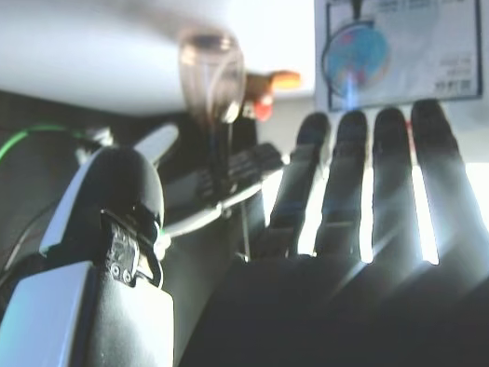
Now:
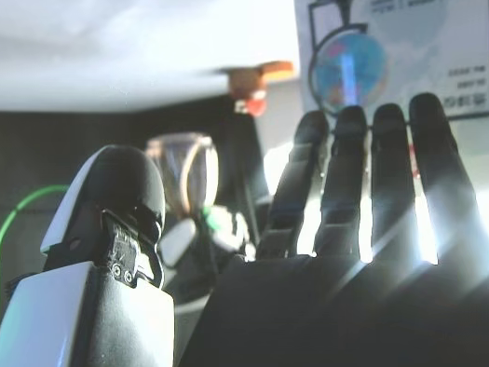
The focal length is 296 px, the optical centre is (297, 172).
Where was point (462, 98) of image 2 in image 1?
[451, 84]
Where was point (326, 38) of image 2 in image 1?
[339, 31]
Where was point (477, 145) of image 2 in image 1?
[463, 124]
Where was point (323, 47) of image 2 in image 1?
[336, 37]
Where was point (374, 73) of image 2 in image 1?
[378, 60]
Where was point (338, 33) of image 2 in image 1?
[349, 28]
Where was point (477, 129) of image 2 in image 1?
[463, 109]
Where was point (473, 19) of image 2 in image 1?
[461, 20]
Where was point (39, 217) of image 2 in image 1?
[33, 203]
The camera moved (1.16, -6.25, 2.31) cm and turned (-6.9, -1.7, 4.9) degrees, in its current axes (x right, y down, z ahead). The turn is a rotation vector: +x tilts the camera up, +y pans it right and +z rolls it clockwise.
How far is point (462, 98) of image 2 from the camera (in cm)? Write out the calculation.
In image 1: (451, 84)
Lens distortion: small
With the camera's turn undone = (451, 84) rotated by (6.9, 1.7, -4.9) degrees = (460, 27)
Disparity in y = 27 - 98 = -71 px
Pixels from centre = 27 - 172 = -145 px
Depth = (focal length · move down - pixels from centre · move ahead) / disparity = (296 · (-6.25) - (-145) · 2.31) / (-71) = (-1850 - (-334.95)) / (-71) = -1515.05 / (-71) = 21.3 cm
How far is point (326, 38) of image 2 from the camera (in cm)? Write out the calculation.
In image 1: (339, 31)
Lens distortion: small
With the camera's turn undone = (339, 31) rotated by (6.9, 1.7, -4.9) degrees = (337, -20)
Disparity in y = -20 - 38 = -58 px
Pixels from centre = -20 - 172 = -192 px
Depth = (focal length · move down - pixels from centre · move ahead) / disparity = (296 · (-6.25) - (-192) · 2.31) / (-58) = (-1850 - (-443.52)) / (-58) = -1406.48 / (-58) = 24.2 cm
